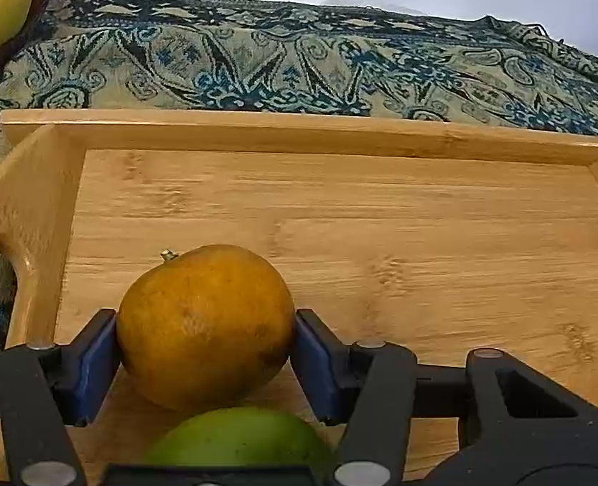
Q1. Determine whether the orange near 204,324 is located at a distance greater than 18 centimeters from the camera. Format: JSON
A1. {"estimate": false}

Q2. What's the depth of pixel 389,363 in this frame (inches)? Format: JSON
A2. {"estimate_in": 4.0}

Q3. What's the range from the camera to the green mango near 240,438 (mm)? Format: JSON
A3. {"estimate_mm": 113}

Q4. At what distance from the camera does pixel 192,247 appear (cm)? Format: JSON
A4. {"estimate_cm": 21.8}

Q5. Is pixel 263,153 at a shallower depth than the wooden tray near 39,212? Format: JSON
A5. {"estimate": false}

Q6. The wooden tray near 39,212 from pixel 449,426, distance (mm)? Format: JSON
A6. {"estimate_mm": 179}

